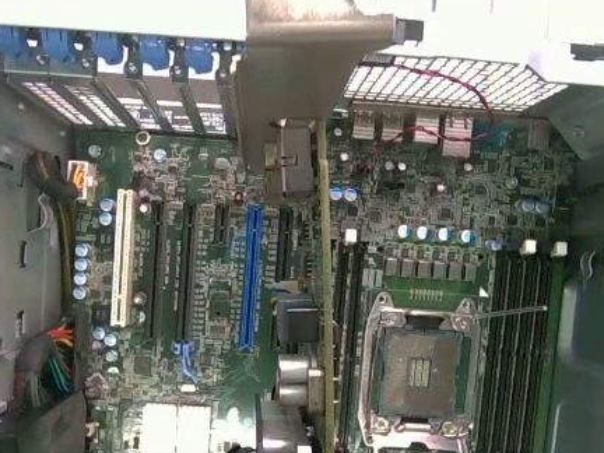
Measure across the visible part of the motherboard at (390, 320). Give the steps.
True size: about 30.6 cm
Edges: (88, 318), (555, 322)
Size in the image = sqrt((555 - 88)^2 + (322 - 318)^2) = 467 px
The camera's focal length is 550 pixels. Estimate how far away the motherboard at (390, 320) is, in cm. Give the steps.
Distance = focal length * true size / size in the image = 550 * 30.6 / 467 = 36.0 cm
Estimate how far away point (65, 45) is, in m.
0.231
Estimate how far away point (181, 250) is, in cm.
35.4
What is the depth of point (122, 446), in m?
0.363
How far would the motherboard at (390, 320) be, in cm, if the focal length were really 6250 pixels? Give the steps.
Distance = focal length * true size / size in the image = 6250 * 30.6 / 467 = 409.5 cm
